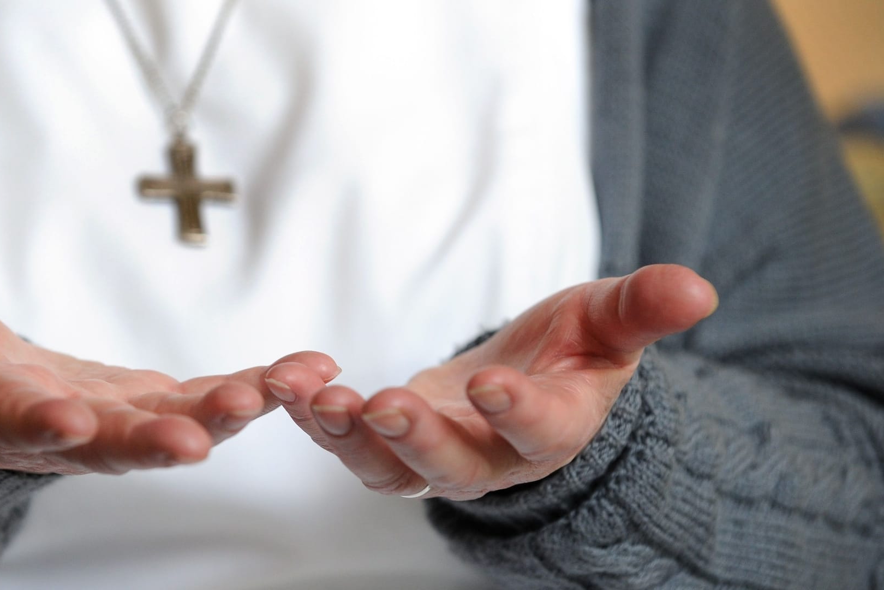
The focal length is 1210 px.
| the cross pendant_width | 3.7 centimeters |
